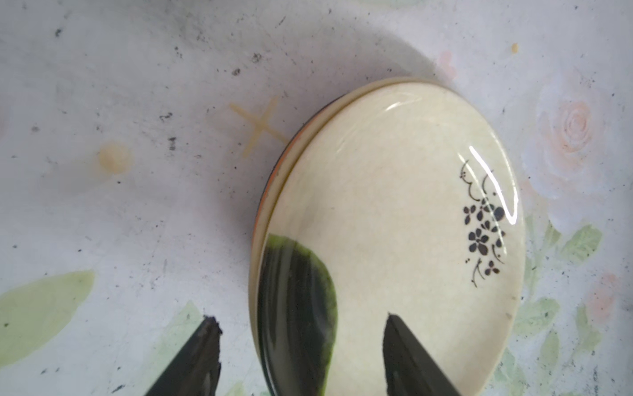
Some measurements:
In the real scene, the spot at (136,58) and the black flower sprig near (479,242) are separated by 191 mm, point to point.
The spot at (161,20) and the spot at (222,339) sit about 140 mm from each other.
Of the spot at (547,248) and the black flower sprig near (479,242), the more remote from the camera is the spot at (547,248).
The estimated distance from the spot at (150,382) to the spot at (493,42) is 261 mm.
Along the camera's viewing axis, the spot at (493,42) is 190 mm out.
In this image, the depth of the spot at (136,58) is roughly 116 mm.
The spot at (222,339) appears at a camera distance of 154 mm.
